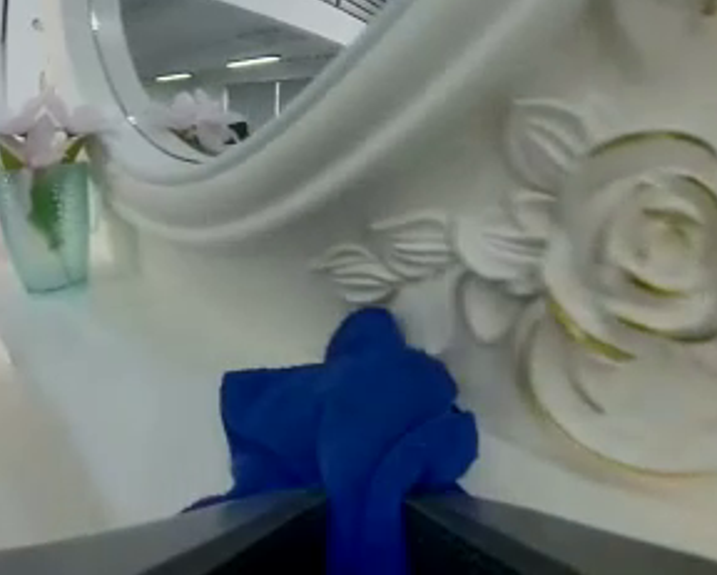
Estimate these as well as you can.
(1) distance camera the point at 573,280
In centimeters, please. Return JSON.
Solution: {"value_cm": 10.7}
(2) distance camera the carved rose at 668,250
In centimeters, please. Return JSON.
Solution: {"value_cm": 8.6}
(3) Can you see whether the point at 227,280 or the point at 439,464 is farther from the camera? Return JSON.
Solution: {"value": "point at 227,280"}
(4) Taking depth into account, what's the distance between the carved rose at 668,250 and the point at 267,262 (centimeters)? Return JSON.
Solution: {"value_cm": 17.0}
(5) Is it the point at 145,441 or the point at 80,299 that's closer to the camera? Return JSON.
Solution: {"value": "point at 145,441"}
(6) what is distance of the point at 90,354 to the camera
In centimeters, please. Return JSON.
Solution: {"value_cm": 19.3}
